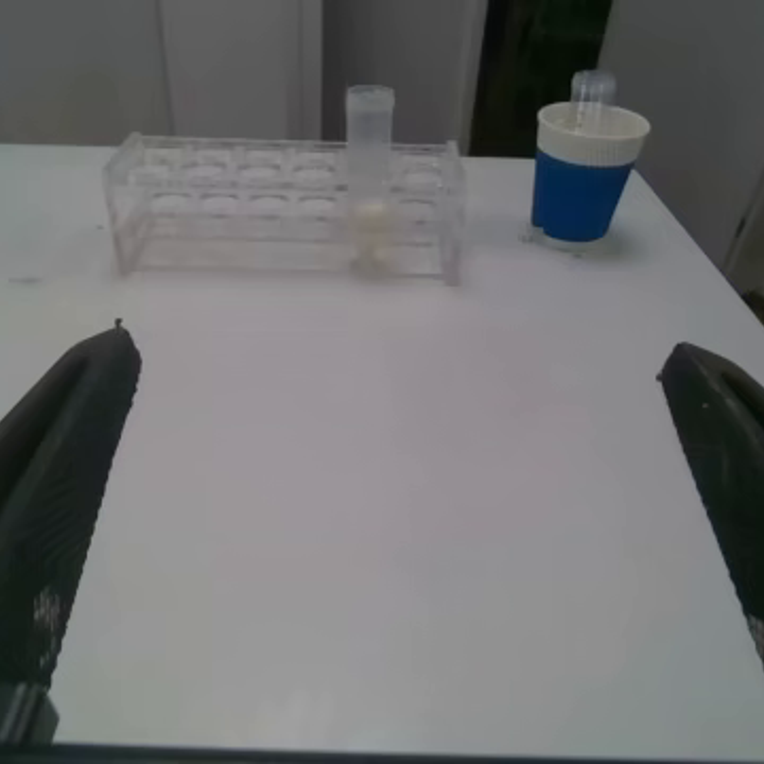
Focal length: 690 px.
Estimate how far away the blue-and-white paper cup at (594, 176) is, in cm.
48.5
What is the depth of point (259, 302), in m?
0.46
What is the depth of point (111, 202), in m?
0.45
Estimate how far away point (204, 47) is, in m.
1.19
